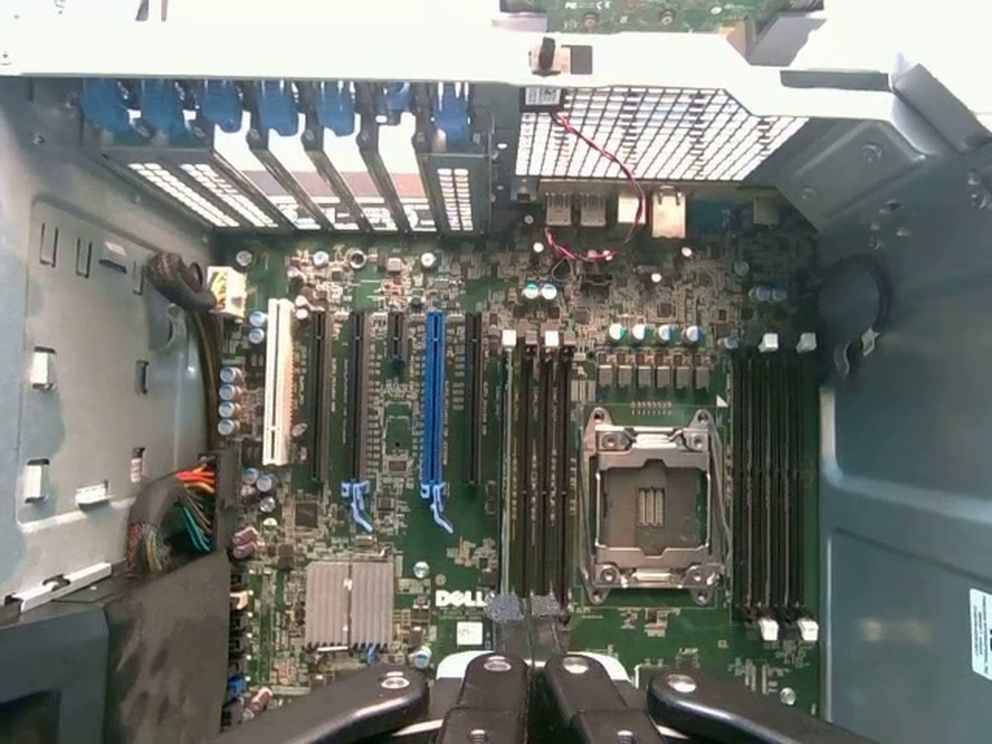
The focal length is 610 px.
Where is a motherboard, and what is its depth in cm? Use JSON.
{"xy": [493, 433], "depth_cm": 33.0}
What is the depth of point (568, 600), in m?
0.32
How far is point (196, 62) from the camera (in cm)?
18.5
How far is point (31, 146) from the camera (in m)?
0.20
